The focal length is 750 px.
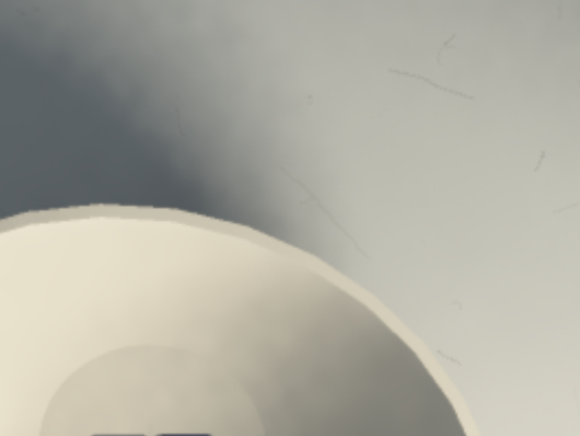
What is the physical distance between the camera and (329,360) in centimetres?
22.9

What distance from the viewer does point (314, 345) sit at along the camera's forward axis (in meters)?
0.229

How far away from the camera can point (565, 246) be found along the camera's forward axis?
0.826ft

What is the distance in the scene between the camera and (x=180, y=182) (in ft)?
0.784

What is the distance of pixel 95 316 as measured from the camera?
236mm
